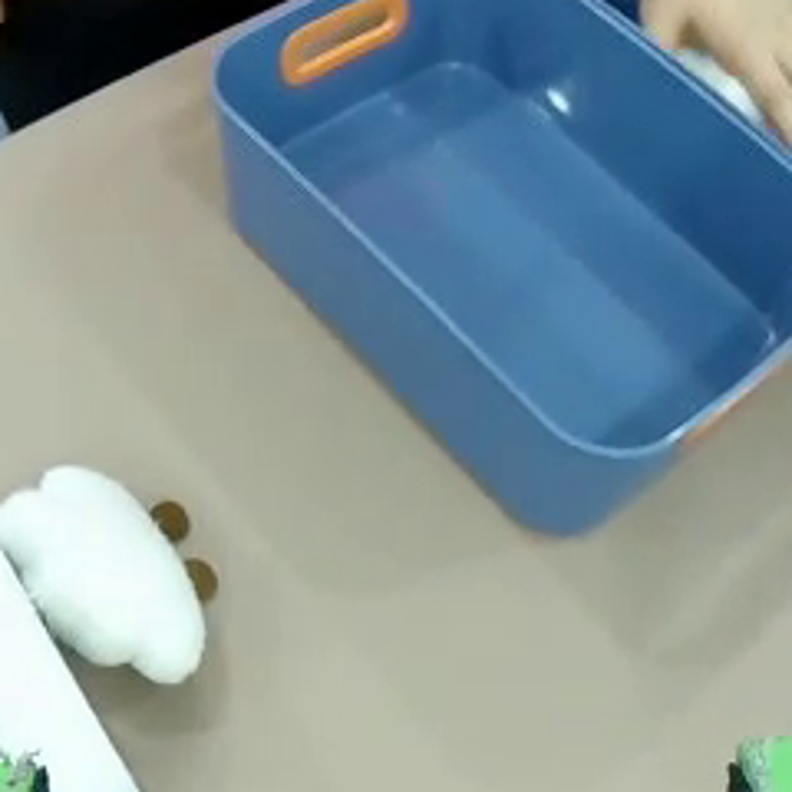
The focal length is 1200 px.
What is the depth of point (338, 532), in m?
0.528
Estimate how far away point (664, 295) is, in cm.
60.3
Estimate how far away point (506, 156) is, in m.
0.636
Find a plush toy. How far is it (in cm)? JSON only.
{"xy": [100, 562], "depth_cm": 45.6}
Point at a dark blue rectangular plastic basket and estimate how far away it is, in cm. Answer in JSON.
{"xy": [552, 245], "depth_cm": 61.1}
